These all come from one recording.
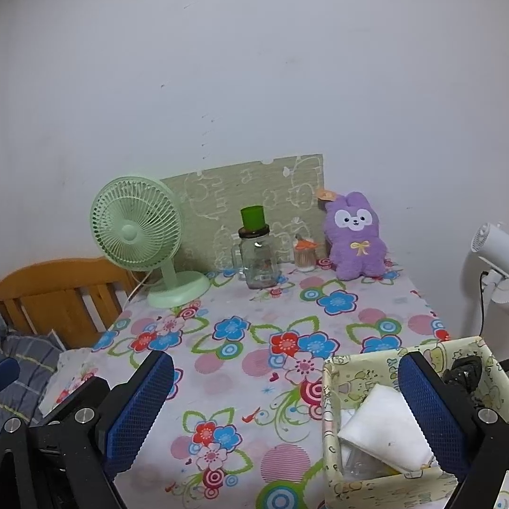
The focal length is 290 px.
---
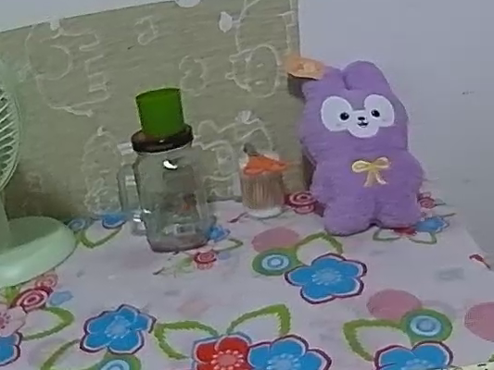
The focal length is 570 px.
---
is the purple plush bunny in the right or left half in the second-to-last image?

right

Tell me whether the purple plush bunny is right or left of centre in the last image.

right

